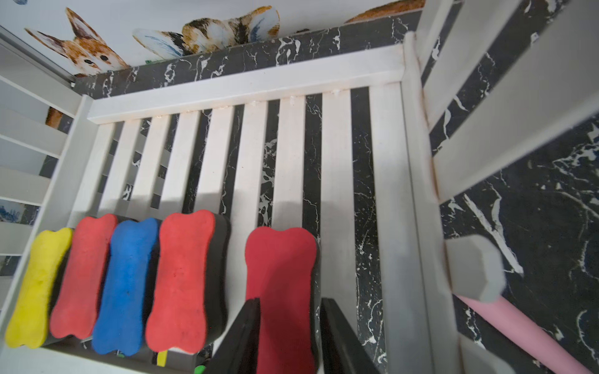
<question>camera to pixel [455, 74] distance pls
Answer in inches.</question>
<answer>3.5 in</answer>
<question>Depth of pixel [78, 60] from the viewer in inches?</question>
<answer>19.3 in</answer>
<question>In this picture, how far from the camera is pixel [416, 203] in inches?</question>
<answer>4.5 in</answer>
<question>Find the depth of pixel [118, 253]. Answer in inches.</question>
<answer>5.2 in</answer>
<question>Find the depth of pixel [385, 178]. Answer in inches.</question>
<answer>4.9 in</answer>
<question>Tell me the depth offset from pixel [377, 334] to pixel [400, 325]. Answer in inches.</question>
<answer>1.3 in</answer>
